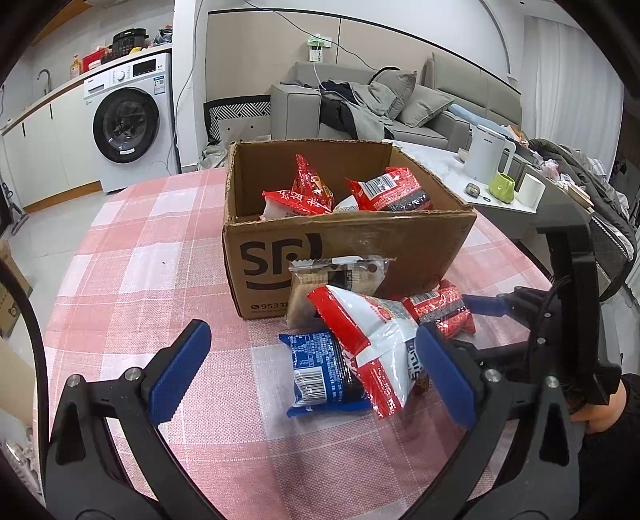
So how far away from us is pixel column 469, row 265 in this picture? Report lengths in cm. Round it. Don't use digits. Twenty-nine centimetres.
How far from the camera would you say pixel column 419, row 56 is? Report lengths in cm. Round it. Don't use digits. One hundred sixty-two centimetres.
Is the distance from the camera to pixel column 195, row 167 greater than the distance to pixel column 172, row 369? Yes.
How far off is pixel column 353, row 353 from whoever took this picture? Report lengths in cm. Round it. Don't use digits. Fourteen centimetres.
